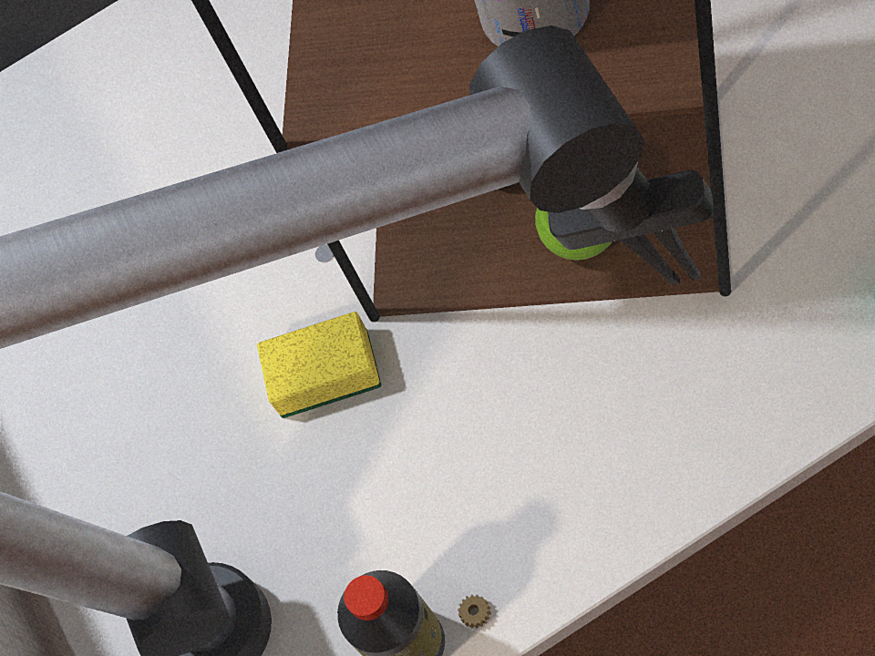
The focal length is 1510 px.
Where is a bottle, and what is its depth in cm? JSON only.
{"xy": [388, 618], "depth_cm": 110.5}
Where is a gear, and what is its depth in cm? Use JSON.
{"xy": [476, 618], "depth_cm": 120.3}
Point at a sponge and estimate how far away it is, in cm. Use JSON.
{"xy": [318, 364], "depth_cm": 129.8}
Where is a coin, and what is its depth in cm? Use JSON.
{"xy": [324, 253], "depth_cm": 138.9}
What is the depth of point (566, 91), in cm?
83.3
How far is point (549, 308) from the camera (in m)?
1.320
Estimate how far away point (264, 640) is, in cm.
122.9
